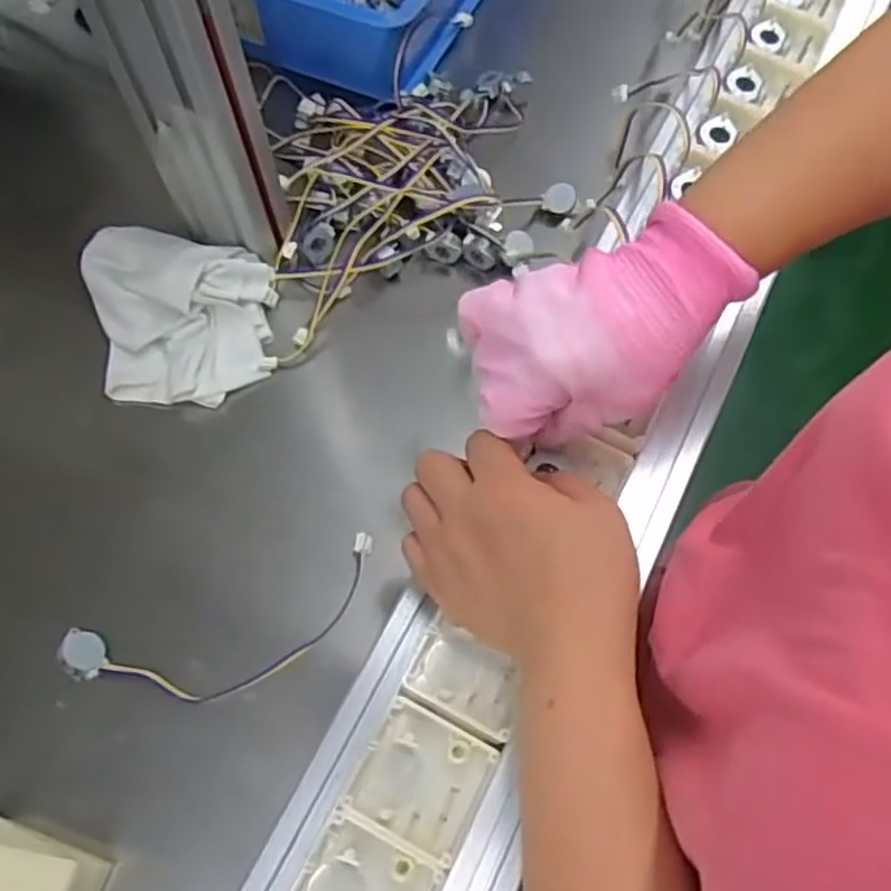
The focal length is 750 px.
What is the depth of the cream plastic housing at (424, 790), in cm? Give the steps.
Endpoints: (453, 724), (395, 834)
Physical size ≈ 5.2 cm
Size in the image = √((453 − 395)² + (834 − 724)²) = 124 px
Distance from the camera = focal length × physical size / size in the image = 750 × 5.2 / 124 = 31.5 cm
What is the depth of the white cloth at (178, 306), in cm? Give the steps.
Endpoints: (88, 294), (277, 294)
Physical size ≈ 14.2 cm
Size in the image = 277 − 88 = 189 px
Distance from the camera = focal length × physical size / size in the image = 750 × 14.2 / 189 = 56.3 cm
